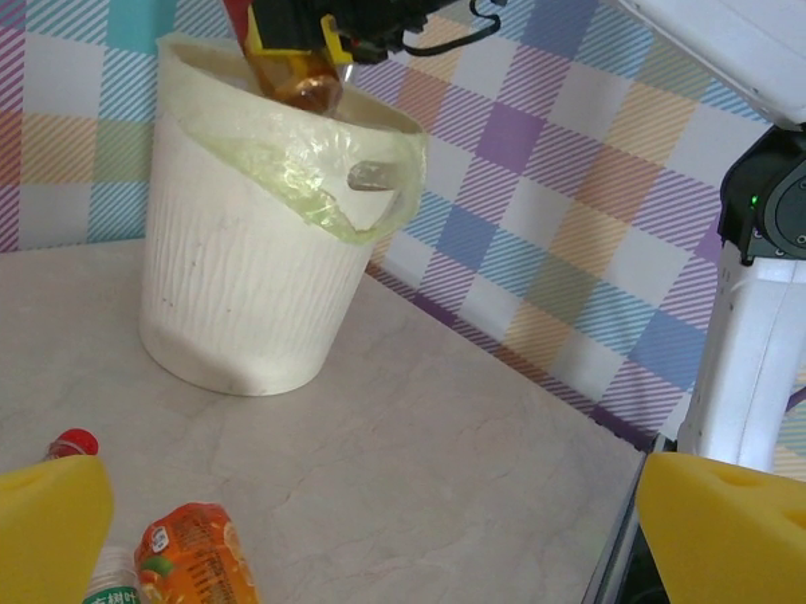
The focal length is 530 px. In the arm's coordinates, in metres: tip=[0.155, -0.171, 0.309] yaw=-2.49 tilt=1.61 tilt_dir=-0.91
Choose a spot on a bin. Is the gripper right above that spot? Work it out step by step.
Bin: at (231, 297)
Going straight down, the gripper lands: below the image
Error right in the image ≈ -0.076 m
Error up in the image ≈ 0.364 m
Image right, in the arm's axes = (cos(yaw), sin(yaw)) = (cos(-2.49), sin(-2.49)) = (-0.795, -0.606)
Image up, in the arm's axes = (-sin(yaw), cos(yaw)) = (0.606, -0.795)
Move = error right × image right + error up × image up = -0.076 × (-0.795, -0.606) + 0.364 × (0.606, -0.795) = (0.281, -0.243) m
Target = tip + move = (0.155, -0.171) + (0.281, -0.243) = (0.436, -0.414) m
Length of the move = √(0.281² + (-0.243)²) = 0.371 m
Lined up (within 0.02 m)? 0.371 ≥ 0.02, so no
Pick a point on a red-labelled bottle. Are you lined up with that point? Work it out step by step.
Red-labelled bottle: at (299, 73)
Going straight down, the gripper lands: below the image
Error right in the image ≈ -0.069 m
Error up in the image ≈ 0.382 m
Image right, in the arm's axes = (cos(yaw), sin(yaw)) = (cos(-2.49), sin(-2.49)) = (-0.795, -0.606)
Image up, in the arm's axes = (-sin(yaw), cos(yaw)) = (0.606, -0.795)
Move = error right × image right + error up × image up = -0.069 × (-0.795, -0.606) + 0.382 × (0.606, -0.795) = (0.286, -0.262) m
Target = tip + move = (0.155, -0.171) + (0.286, -0.262) = (0.441, -0.433) m
Length of the move = √(0.286² + (-0.262)²) = 0.388 m
Lined up (within 0.02 m)? 0.388 ≥ 0.02, so no
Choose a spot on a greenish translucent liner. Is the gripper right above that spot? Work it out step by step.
Greenish translucent liner: at (290, 161)
Going straight down, the gripper lands: below the image
Error right in the image ≈ -0.055 m
Error up in the image ≈ 0.347 m
Image right, in the arm's axes = (cos(yaw), sin(yaw)) = (cos(-2.49), sin(-2.49)) = (-0.795, -0.606)
Image up, in the arm's axes = (-sin(yaw), cos(yaw)) = (0.606, -0.795)
Move = error right × image right + error up × image up = -0.055 × (-0.795, -0.606) + 0.347 × (0.606, -0.795) = (0.254, -0.243) m
Target = tip + move = (0.155, -0.171) + (0.254, -0.243) = (0.409, -0.414) m
Length of the move = √(0.254² + (-0.243)²) = 0.352 m
Lined up (within 0.02 m)? 0.352 ≥ 0.02, so no
